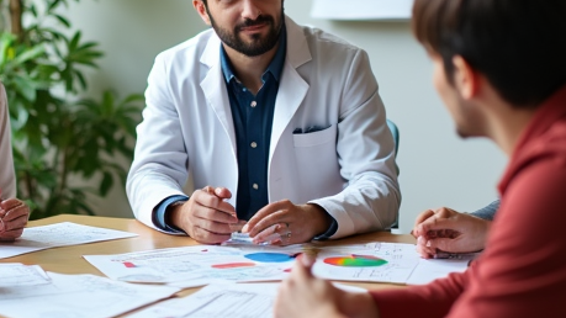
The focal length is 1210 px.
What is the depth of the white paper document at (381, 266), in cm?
221.9
